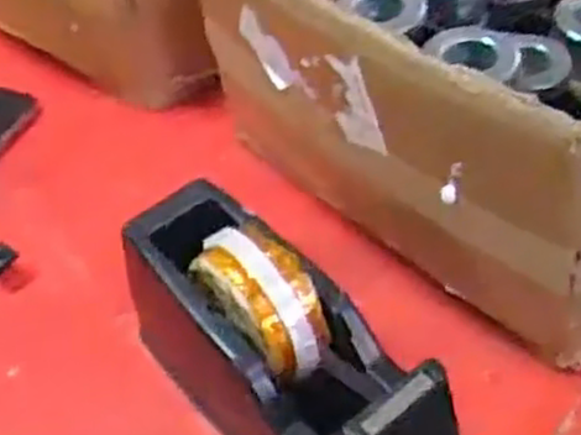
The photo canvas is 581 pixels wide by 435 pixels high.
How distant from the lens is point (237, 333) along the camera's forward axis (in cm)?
44.8

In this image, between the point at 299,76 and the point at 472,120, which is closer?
the point at 472,120

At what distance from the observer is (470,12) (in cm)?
64.8

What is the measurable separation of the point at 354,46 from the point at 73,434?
0.270 m

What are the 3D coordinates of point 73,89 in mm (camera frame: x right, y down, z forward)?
(-169, -100, 742)

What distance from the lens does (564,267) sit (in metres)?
0.440

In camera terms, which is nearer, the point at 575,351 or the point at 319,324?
the point at 319,324

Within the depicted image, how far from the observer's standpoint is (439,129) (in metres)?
0.444

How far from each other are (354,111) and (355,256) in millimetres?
135

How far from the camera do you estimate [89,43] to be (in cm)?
67.5

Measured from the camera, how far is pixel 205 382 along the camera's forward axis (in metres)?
0.498

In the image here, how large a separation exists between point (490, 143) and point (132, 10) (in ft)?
1.004

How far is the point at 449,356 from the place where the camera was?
56.5 centimetres

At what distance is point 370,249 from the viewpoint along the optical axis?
587 mm

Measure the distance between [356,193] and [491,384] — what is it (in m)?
0.139

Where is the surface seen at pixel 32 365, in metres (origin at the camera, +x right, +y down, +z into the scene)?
(-0.155, 0.089, 0.571)

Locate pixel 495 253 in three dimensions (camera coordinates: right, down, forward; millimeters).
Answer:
(107, 19, 480)

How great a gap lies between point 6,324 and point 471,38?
342mm

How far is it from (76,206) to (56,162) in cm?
4.8

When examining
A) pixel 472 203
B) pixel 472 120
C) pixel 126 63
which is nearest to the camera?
pixel 472 120

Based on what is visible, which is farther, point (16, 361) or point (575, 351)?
point (16, 361)

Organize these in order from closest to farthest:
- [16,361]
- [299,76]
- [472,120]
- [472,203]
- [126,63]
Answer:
[472,120] < [472,203] < [299,76] < [16,361] < [126,63]

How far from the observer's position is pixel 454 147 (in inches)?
17.49
